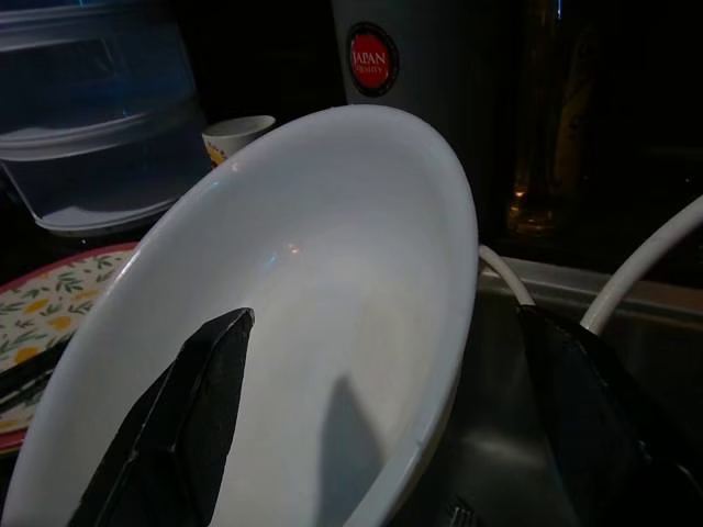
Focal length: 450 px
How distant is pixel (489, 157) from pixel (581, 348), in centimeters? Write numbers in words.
Twenty-seven centimetres

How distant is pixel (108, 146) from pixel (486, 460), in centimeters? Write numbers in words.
Forty-eight centimetres

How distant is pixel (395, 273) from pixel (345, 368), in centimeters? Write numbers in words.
Four centimetres

